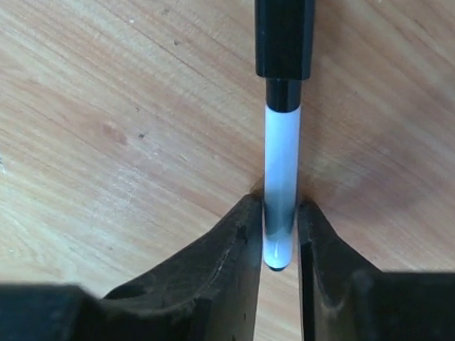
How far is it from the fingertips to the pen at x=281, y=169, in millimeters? ~24 millimeters
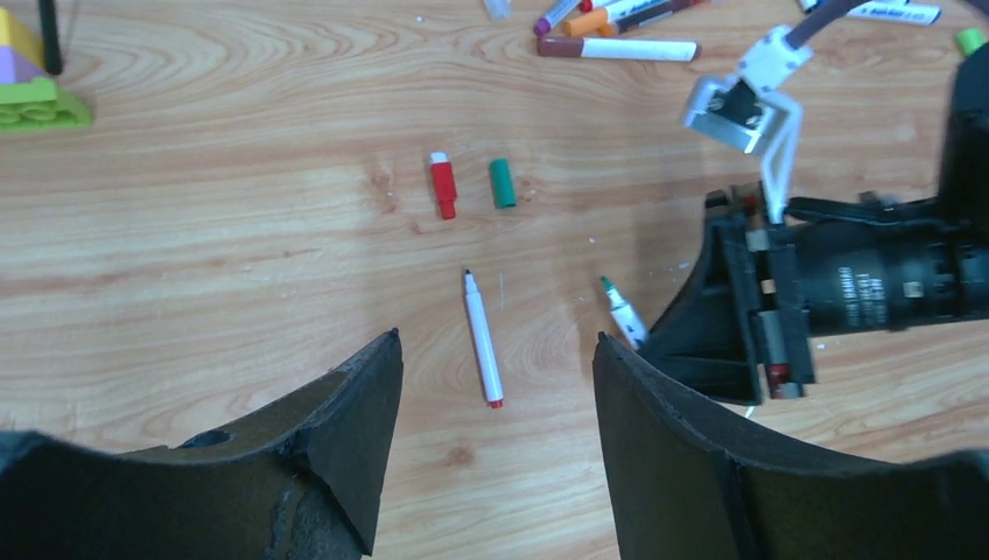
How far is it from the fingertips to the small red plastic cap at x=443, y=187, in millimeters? ~179 millimeters
